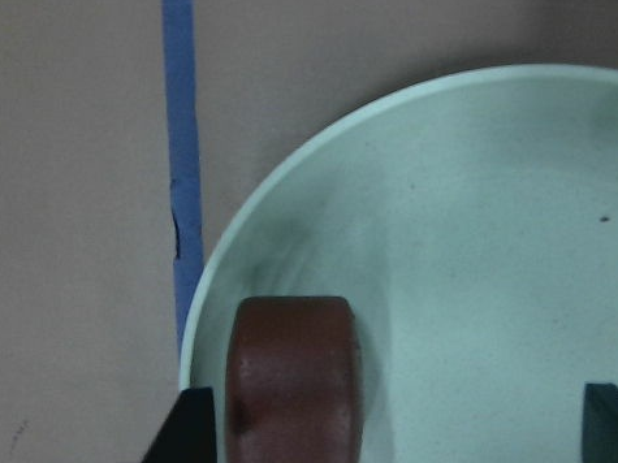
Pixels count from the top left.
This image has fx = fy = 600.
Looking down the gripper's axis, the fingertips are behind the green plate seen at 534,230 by 2.2 centimeters.
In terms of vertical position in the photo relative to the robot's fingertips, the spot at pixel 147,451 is further down.
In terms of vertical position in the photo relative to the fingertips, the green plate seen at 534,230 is further up.
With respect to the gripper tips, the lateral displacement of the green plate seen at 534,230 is 4.3 centimeters to the right.
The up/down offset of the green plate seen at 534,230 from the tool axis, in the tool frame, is 4.2 centimeters up.
